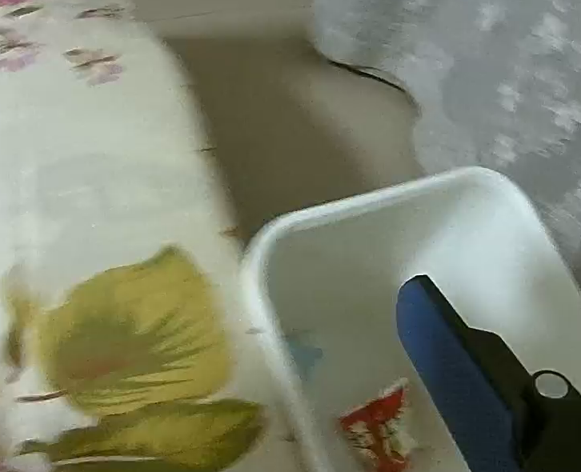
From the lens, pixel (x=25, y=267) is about 243 millimeters away.
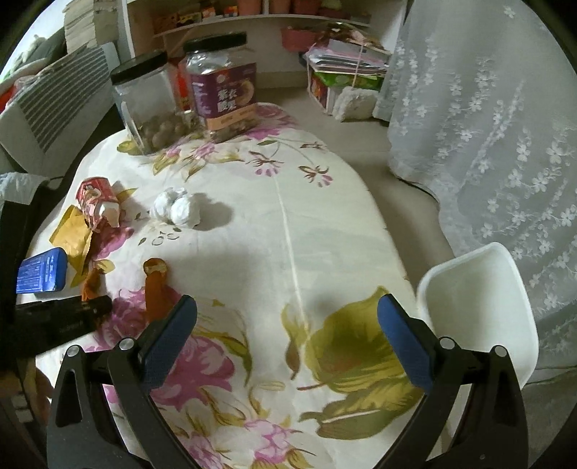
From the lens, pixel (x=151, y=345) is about 65 millimeters away.
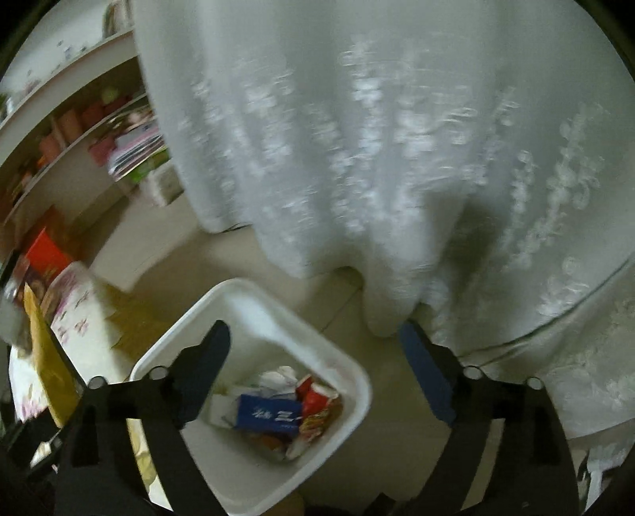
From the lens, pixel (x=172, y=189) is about 837 millimeters away.
